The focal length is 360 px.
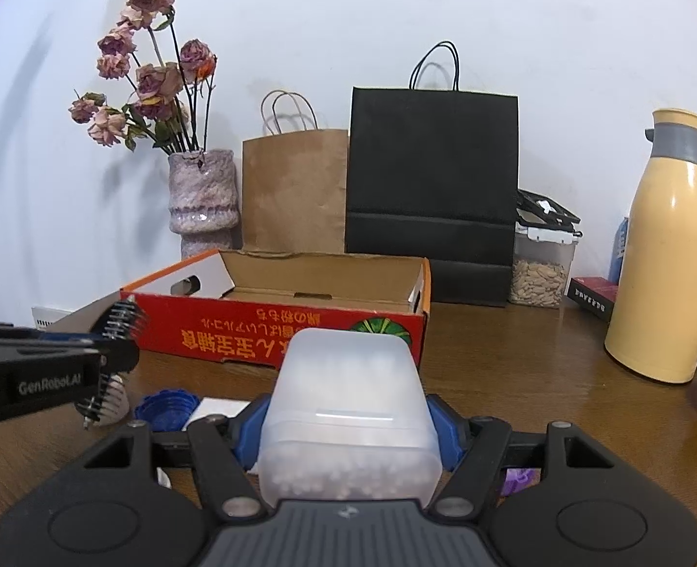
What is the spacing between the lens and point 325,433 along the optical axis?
99mm

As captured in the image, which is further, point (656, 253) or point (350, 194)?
point (350, 194)

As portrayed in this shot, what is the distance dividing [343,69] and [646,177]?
517mm

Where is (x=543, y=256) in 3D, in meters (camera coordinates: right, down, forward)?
(0.299, -0.046, 0.500)

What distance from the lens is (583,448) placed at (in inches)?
2.69

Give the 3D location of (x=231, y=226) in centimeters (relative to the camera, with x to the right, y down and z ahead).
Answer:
(-20.8, -10.5, 62.3)

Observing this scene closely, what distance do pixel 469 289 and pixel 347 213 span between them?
215mm

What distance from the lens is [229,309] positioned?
1.036 feet

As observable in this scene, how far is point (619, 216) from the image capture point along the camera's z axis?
0.541 metres

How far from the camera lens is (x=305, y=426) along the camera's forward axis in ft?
0.329

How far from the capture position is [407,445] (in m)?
0.098

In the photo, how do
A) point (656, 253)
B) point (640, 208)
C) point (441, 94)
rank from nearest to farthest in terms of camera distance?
point (656, 253), point (640, 208), point (441, 94)

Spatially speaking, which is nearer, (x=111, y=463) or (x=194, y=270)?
(x=111, y=463)

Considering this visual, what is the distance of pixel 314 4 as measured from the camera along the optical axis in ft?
1.786

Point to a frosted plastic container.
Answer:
(348, 414)

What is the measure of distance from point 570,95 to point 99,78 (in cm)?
107.1

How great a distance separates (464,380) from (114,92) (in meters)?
0.963

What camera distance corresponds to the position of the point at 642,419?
9.12 inches
